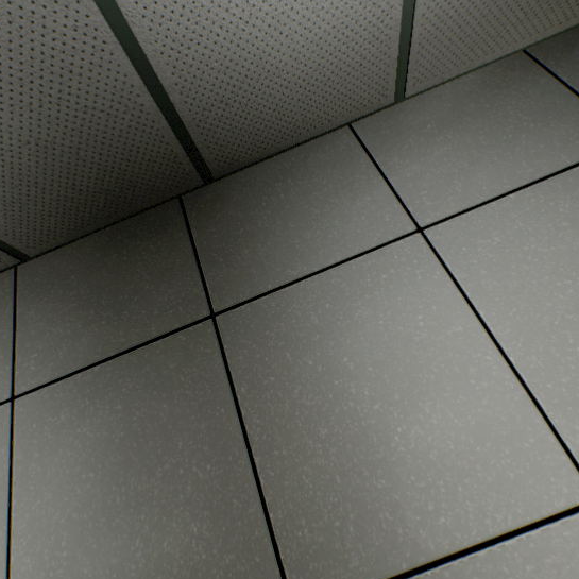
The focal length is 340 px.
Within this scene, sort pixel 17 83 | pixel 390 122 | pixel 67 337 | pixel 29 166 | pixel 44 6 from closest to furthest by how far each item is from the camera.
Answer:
pixel 44 6, pixel 17 83, pixel 29 166, pixel 67 337, pixel 390 122

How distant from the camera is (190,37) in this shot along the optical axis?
1.17 m

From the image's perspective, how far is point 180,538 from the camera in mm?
1092

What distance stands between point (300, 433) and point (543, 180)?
1373mm

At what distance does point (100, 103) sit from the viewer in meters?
1.24

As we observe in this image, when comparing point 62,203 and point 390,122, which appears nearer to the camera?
point 62,203

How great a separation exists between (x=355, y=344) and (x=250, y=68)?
1116 millimetres

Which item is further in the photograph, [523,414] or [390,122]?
[390,122]

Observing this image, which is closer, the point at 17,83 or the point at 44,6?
the point at 44,6

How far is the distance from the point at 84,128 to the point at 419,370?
1.51m

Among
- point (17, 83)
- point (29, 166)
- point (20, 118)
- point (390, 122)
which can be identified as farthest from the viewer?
point (390, 122)

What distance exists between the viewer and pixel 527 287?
1.21 m

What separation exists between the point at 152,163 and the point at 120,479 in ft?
4.17

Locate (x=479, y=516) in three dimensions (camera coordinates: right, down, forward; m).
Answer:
(0.55, 0.66, 0.96)

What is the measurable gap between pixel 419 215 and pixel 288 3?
2.92ft

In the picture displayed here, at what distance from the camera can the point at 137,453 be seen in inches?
48.6

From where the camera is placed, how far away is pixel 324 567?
0.99m

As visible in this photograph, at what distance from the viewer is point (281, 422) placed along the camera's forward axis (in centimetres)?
118

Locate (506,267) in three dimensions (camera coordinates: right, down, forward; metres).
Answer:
(0.80, -0.08, 1.25)

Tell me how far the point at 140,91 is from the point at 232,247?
66cm

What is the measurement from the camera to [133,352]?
4.63 ft

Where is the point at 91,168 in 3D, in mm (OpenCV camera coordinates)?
(-823, -504, 1432)

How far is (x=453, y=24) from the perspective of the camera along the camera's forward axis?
4.72 ft
